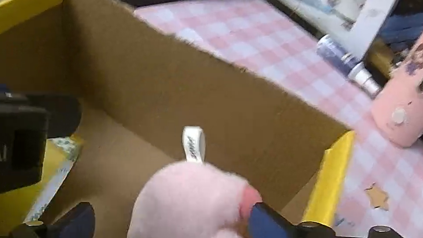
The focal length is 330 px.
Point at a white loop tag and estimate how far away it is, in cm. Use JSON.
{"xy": [195, 145], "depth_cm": 19.8}
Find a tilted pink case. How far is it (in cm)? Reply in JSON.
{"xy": [420, 83], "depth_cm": 30.9}
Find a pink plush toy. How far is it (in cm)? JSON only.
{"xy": [187, 225], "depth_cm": 17.5}
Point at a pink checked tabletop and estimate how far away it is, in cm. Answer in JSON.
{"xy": [252, 31], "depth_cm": 46.7}
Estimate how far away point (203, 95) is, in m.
0.222
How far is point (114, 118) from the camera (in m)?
0.297
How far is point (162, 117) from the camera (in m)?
0.258
